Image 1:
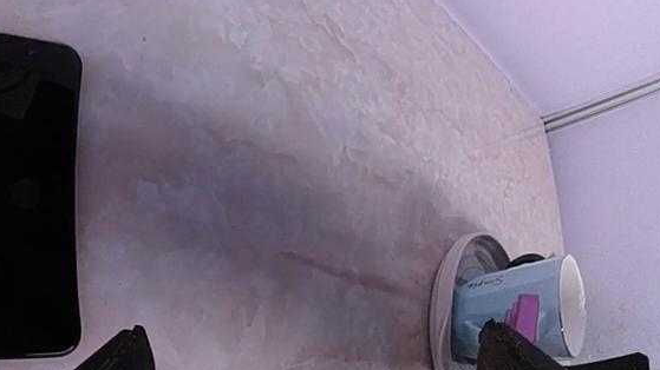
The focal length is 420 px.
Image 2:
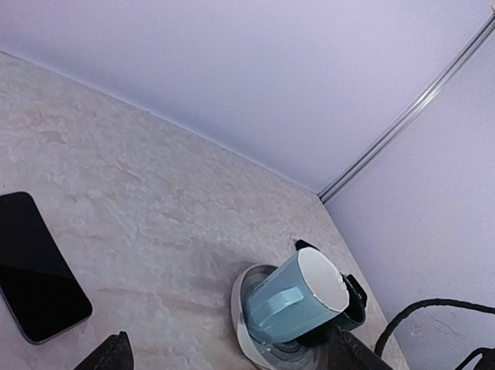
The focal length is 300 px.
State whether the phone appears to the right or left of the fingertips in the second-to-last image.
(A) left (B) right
(A)
